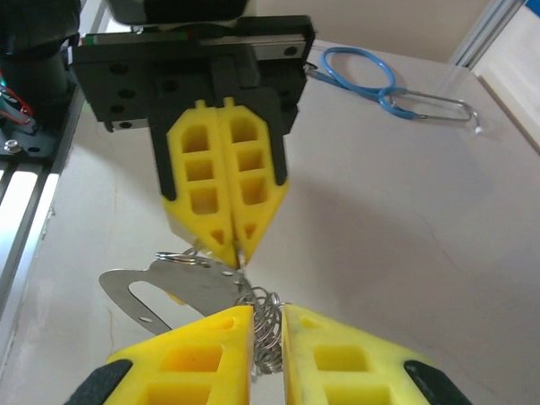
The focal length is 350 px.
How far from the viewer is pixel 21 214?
30.6 centimetres

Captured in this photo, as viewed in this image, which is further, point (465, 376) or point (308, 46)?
point (465, 376)

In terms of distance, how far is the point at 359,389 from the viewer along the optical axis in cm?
5.9

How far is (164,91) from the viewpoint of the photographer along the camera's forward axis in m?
0.137

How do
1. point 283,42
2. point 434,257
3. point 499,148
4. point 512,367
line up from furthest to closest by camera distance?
point 499,148 > point 434,257 > point 512,367 > point 283,42

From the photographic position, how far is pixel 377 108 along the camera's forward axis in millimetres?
557

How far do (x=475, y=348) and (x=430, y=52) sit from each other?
2.152 feet

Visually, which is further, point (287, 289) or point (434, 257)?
point (434, 257)

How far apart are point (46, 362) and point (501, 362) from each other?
1.288ft

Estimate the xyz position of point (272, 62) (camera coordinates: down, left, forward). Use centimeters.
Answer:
(-6.6, -0.1, 16.5)

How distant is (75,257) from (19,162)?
12.6 cm

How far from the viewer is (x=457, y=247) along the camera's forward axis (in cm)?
41.6

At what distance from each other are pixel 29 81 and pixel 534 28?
32.50 inches

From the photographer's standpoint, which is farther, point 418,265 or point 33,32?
point 418,265

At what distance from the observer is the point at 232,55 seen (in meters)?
0.143

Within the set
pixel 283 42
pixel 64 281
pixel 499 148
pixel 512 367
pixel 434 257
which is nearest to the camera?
pixel 283 42

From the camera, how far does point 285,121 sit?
0.620ft

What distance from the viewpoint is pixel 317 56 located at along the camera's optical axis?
61.0cm

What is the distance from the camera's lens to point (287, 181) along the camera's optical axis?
142mm

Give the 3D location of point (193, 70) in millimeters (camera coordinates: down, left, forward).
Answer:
(-54, 31, 141)

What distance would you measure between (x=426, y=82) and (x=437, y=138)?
0.550 ft

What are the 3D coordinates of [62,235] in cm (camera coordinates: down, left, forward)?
(2.9, 18.3, 30.4)

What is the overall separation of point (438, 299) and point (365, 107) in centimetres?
31.1
